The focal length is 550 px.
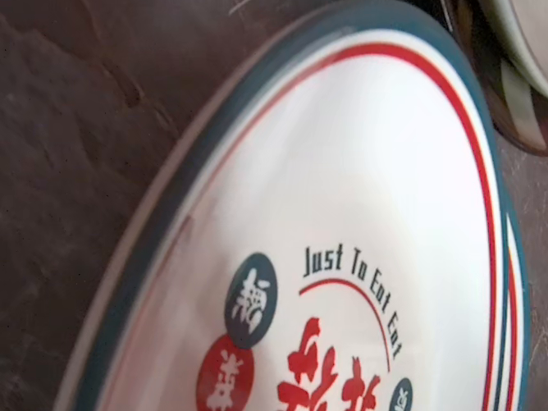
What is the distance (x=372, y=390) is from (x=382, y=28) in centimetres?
9.5

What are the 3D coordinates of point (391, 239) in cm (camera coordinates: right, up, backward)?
(3.3, -1.1, -16.2)

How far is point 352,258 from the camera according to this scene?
0.15 m

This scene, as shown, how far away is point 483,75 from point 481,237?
4.7 centimetres

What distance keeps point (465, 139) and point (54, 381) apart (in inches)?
4.90

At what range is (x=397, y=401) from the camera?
0.18 metres

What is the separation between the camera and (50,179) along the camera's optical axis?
0.11 meters

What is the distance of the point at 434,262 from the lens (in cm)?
17.7

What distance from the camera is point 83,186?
11.4 centimetres

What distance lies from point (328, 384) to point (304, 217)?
4.8cm

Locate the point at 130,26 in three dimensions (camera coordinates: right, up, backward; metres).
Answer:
(-0.031, 0.034, -0.123)

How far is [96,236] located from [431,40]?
0.09 meters

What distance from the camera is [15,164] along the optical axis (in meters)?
0.10

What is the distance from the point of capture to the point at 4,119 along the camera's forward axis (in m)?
0.10

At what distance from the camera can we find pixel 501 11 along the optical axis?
0.17 meters

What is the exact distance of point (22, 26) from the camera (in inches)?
4.18

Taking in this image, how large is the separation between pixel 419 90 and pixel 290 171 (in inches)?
1.67

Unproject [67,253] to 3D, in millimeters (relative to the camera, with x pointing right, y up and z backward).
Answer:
(-43, -10, -111)
